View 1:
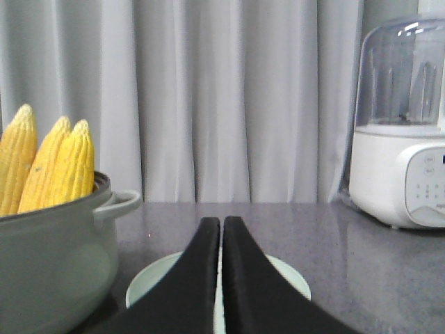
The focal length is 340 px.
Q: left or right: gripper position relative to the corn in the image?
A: Right.
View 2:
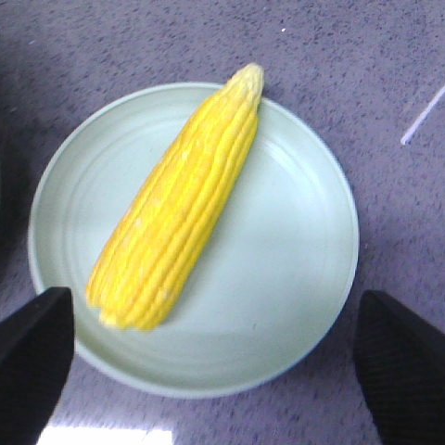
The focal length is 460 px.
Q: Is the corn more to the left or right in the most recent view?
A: Left.
